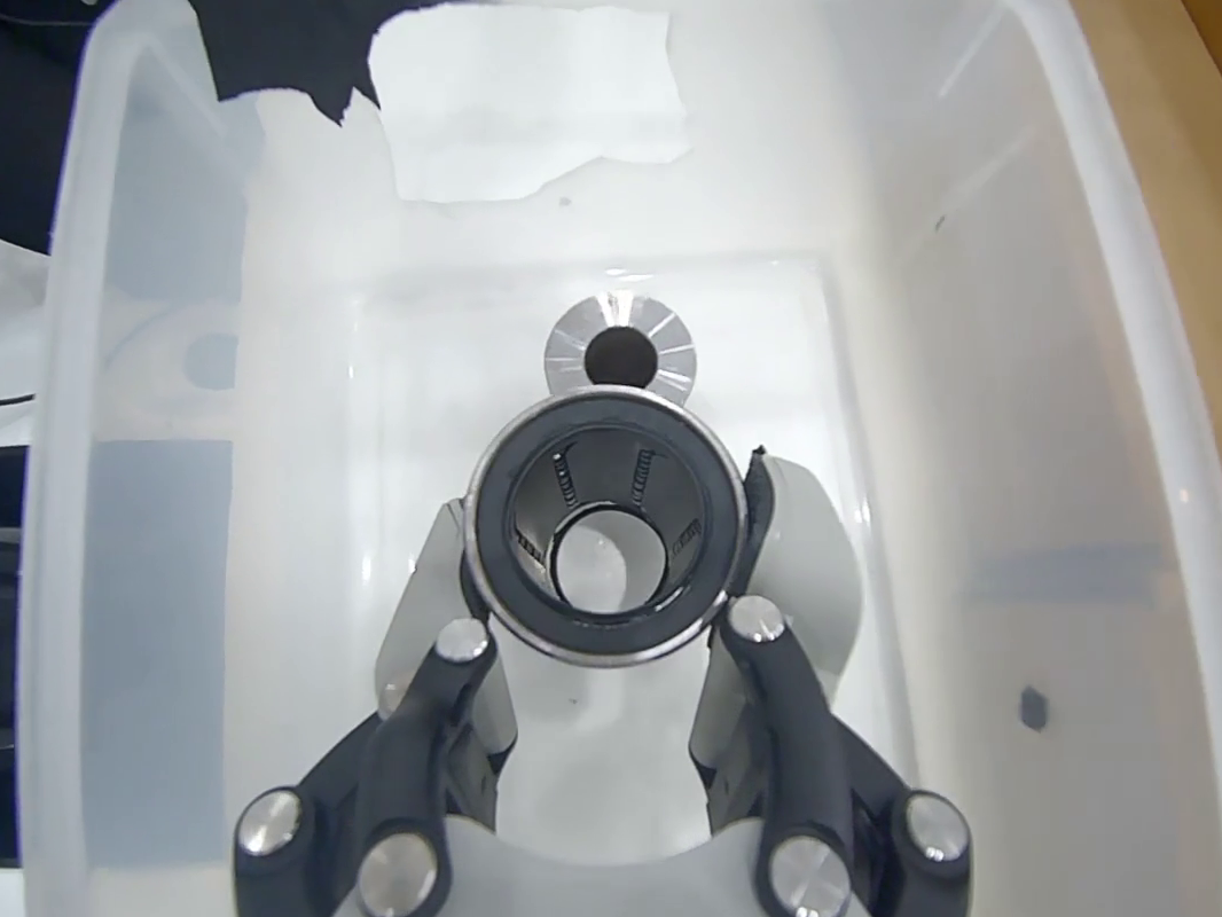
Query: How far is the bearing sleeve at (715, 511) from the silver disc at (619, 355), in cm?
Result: 5.3 centimetres
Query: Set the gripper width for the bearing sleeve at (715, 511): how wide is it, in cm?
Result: 5.2 centimetres
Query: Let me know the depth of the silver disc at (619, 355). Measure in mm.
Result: 136 millimetres
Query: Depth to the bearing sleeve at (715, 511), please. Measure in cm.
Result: 10.4 centimetres
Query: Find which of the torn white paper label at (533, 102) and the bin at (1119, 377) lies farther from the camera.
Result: the torn white paper label
